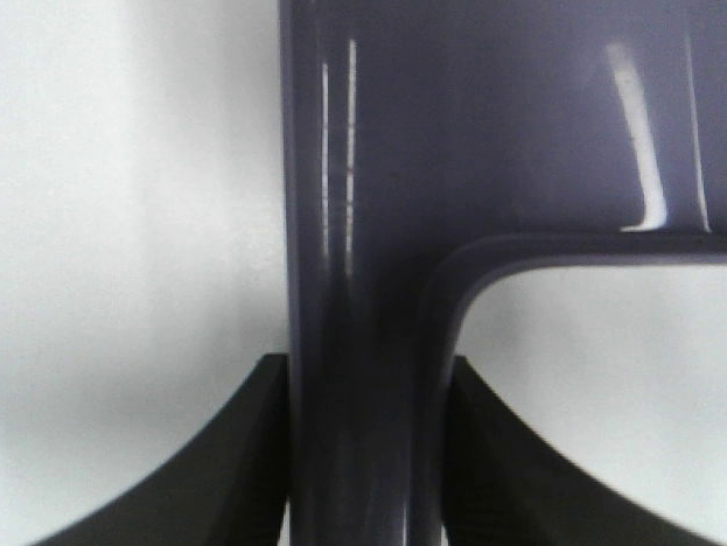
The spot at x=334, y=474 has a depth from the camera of 13 cm.
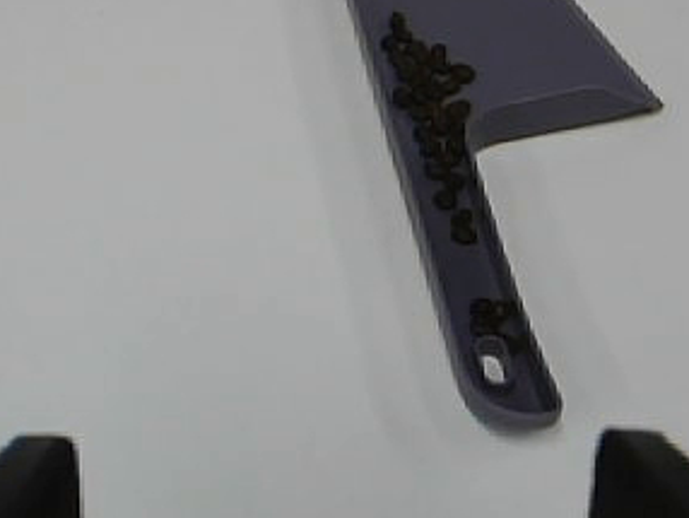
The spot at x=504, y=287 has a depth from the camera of 45 cm.
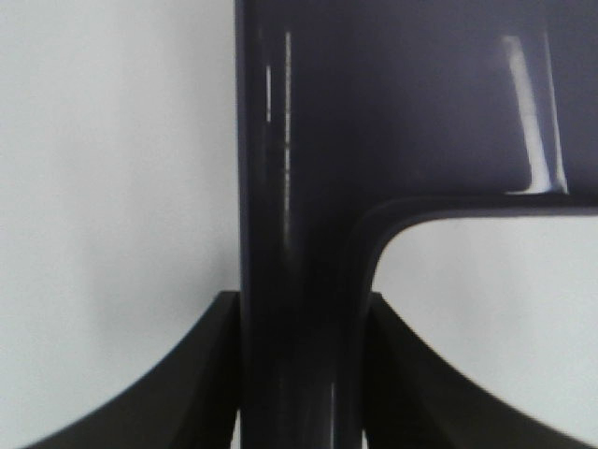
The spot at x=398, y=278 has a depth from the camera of 19 cm.
